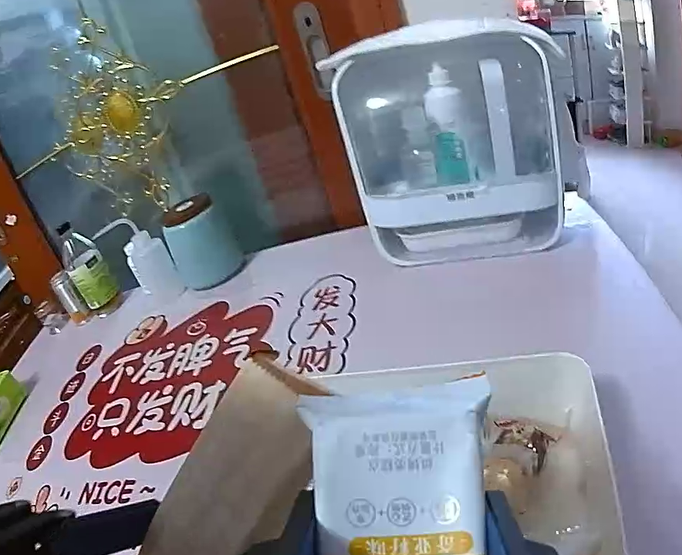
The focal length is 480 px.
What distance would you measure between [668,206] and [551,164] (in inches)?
75.87

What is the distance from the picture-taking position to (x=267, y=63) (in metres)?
0.685

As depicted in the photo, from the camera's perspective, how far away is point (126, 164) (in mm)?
784

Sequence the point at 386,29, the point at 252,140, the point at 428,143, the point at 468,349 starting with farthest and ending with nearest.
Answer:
the point at 252,140 → the point at 386,29 → the point at 428,143 → the point at 468,349

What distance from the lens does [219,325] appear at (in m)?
0.656

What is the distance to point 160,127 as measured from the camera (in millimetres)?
745

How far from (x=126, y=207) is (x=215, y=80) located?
0.987 feet

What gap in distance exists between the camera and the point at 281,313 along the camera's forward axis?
0.631 meters

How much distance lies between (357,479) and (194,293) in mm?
712

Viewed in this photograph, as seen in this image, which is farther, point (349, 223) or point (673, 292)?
point (673, 292)

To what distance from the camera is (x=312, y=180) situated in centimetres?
78.5

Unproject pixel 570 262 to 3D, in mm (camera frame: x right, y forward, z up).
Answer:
(281, 537, 28)

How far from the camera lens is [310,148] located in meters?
0.752

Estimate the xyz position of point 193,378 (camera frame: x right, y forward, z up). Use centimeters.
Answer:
(-19.0, 57.2, -12.1)

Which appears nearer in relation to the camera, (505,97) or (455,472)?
(455,472)

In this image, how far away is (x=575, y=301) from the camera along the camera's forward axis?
0.477 meters

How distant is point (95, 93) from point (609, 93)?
300.1 cm

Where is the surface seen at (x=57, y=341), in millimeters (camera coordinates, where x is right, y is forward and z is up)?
(-582, 834, -97)

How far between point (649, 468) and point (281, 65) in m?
0.702

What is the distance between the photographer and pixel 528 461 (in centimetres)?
29.1

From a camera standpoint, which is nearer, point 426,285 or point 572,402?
point 572,402

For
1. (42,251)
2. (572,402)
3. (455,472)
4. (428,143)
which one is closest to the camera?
(455,472)

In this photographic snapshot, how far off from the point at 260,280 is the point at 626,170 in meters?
2.429
